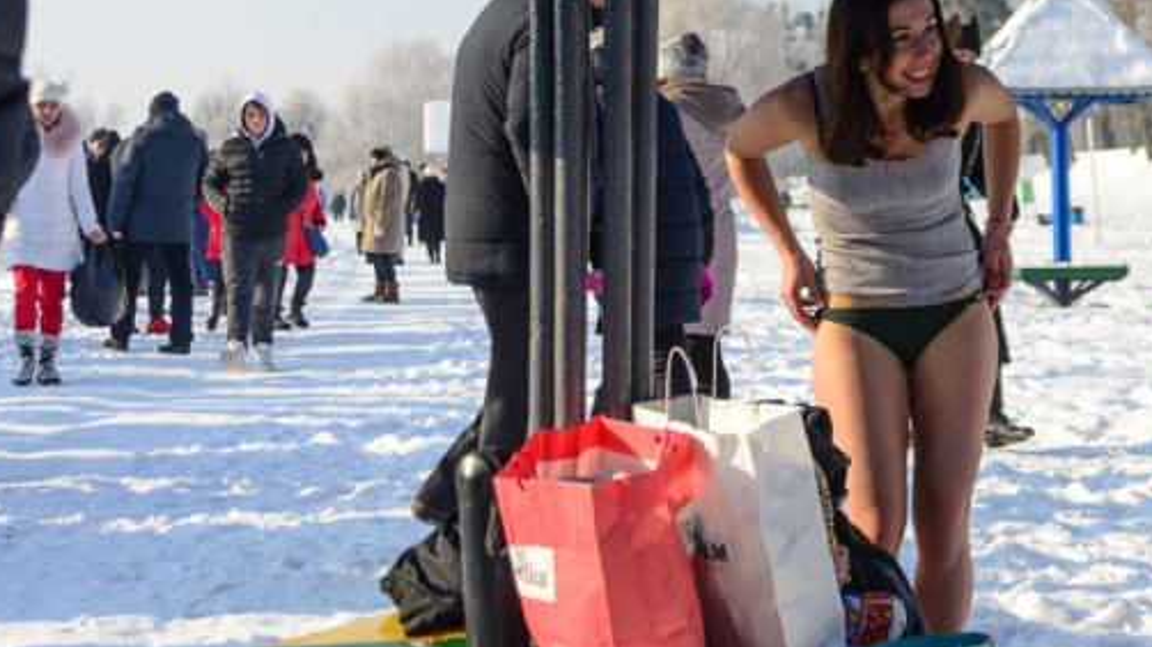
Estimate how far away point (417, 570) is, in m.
3.029
